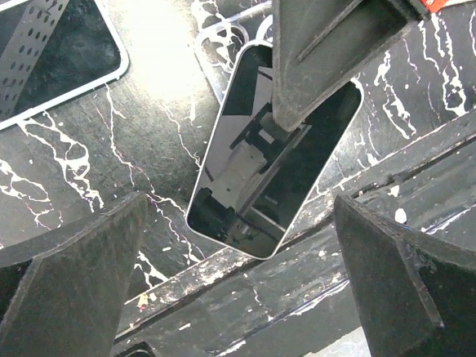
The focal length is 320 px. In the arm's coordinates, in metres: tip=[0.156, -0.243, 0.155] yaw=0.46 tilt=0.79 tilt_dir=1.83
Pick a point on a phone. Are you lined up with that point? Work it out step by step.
Phone: at (56, 48)
Spot straight below the gripper: (210, 167)
Gap right in the image ≈ -0.117 m
Gap up in the image ≈ 0.093 m
Image right, in the arm's axes = (cos(yaw), sin(yaw)) = (cos(0.46), sin(0.46)) = (0.896, 0.444)
Image up, in the arm's axes = (-sin(yaw), cos(yaw)) = (-0.444, 0.896)
Move = gap right · image right + gap up · image up = -0.117 · (0.896, 0.444) + 0.093 · (-0.444, 0.896) = (-0.146, 0.031) m
New position = tip + move = (0.156, -0.243) + (-0.146, 0.031) = (0.010, -0.212) m
Length of the move = √((-0.146)² + 0.031²) = 0.149 m
Lined up (within 0.02 m)? 0.149 ≥ 0.02, so no
